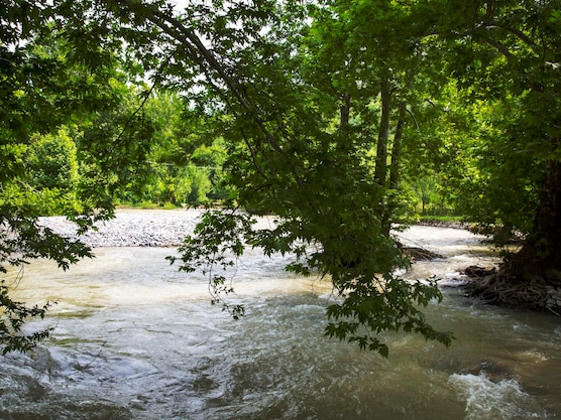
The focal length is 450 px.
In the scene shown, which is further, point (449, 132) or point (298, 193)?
point (449, 132)

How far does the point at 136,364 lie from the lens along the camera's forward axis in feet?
21.2

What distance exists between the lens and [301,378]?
6.05m

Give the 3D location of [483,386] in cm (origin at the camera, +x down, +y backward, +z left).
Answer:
(223, -575, -257)

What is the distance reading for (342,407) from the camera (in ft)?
17.2

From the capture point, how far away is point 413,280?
12.8 metres

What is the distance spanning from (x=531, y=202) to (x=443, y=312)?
3.33m

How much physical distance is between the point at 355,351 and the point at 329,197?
14.3 feet

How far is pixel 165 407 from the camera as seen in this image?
5197 mm

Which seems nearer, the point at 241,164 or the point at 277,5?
the point at 241,164

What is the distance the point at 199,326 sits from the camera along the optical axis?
834cm

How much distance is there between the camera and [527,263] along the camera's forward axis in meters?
10.1

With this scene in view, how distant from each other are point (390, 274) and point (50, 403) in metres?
4.19

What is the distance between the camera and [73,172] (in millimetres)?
29720

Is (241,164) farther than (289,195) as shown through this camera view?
Yes

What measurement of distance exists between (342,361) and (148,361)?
2.82 meters

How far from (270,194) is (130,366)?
385 centimetres

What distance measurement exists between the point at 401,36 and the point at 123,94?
4.72 meters

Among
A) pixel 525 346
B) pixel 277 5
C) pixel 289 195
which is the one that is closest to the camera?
pixel 289 195

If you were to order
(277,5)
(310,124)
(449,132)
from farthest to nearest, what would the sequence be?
(449,132) → (277,5) → (310,124)

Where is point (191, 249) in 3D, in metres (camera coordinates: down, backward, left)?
(0.40, -4.65, 0.92)

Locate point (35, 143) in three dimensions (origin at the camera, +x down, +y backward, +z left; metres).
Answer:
(-4.50, -30.54, 16.51)

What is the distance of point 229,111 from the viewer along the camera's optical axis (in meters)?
4.58
